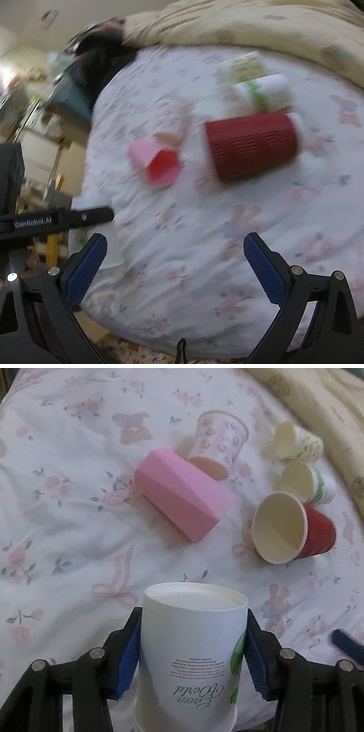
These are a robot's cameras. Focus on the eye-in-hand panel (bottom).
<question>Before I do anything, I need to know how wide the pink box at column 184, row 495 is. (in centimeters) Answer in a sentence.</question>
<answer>To grasp the pink box at column 184, row 495, the gripper must open about 5.7 centimeters.</answer>
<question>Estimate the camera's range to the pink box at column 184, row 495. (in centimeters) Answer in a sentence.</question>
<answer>The camera is separated from the pink box at column 184, row 495 by 18.3 centimeters.</answer>
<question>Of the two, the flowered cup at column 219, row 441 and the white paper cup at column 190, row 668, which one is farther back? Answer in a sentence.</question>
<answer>Measured from the camera, the farther of the flowered cup at column 219, row 441 and the white paper cup at column 190, row 668 is the flowered cup.</answer>
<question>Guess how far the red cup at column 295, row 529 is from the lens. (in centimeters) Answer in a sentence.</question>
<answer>From the lens, the red cup at column 295, row 529 is about 21.2 centimeters away.</answer>
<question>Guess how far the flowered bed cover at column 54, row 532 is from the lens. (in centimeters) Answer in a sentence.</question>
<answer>The flowered bed cover at column 54, row 532 is at a depth of 18.1 centimeters.</answer>
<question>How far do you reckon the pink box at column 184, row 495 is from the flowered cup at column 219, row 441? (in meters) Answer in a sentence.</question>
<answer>The distance from the pink box at column 184, row 495 to the flowered cup at column 219, row 441 is 0.084 meters.</answer>
